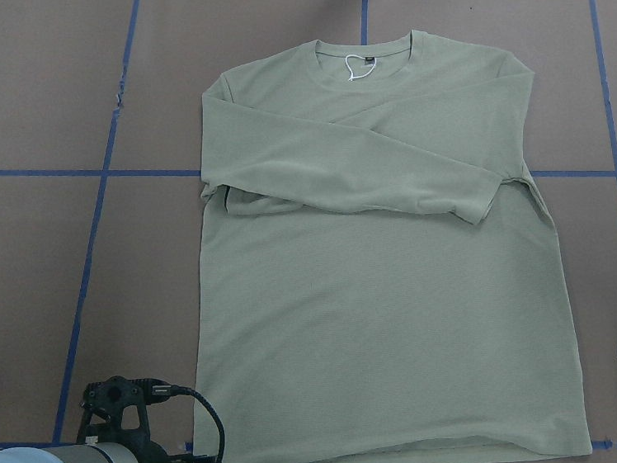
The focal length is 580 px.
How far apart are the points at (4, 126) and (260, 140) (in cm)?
41.4
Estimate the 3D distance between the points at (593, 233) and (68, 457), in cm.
72.5
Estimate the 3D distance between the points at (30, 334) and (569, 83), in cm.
91.2
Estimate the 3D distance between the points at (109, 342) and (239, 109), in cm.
40.4
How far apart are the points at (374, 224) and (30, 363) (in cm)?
51.4
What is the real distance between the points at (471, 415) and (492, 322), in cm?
13.3
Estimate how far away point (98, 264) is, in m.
0.840
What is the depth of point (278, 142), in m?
0.907
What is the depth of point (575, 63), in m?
0.980
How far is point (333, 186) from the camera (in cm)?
87.3
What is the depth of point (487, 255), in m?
0.851
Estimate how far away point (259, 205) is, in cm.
86.4
